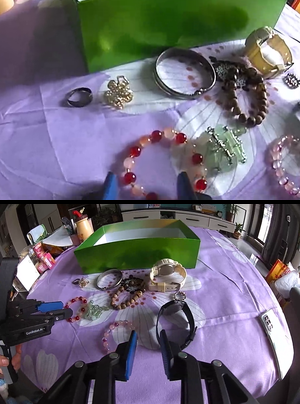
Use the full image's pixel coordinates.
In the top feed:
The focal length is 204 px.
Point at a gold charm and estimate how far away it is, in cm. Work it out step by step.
Location: (118, 91)
Edge pixels: (106, 102), (129, 82)
Apparent span = sqrt((129 - 106)^2 + (102 - 82)^2) = 30 px
Physical span ≈ 2.5 cm
Distance from the camera = focal length * physical span / apparent span = 204 * 2.5 / 30 = 17.0 cm
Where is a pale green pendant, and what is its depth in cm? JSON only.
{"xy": [225, 149], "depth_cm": 13.9}
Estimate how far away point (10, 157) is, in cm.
12.9
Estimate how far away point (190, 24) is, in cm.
17.6
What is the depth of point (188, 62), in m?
0.20
